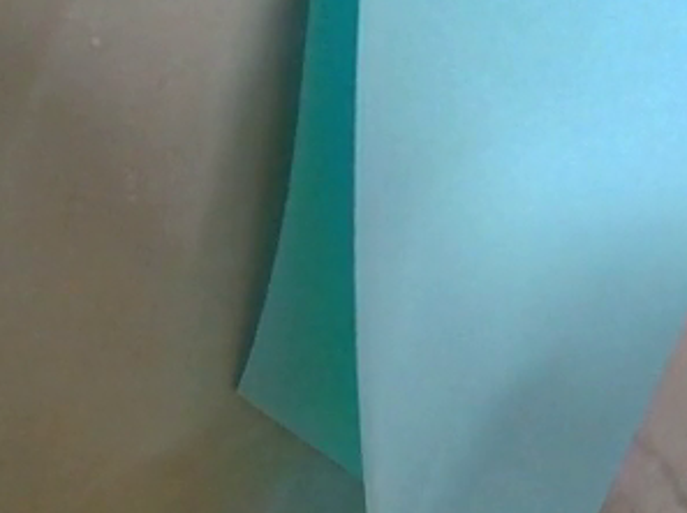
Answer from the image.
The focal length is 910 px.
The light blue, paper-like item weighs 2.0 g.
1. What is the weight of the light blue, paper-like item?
2.0 g
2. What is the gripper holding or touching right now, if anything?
No gripper fingers are clearly visible, so I can't tell whether it is holding or touching anything.
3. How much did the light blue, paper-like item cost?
I can't tell its price from the photo.
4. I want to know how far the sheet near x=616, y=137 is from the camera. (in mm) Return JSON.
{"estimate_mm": 107}
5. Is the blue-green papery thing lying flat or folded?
Folded
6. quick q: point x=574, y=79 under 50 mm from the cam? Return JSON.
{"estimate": false}
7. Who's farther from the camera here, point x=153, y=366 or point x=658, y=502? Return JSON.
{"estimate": "point x=658, y=502"}
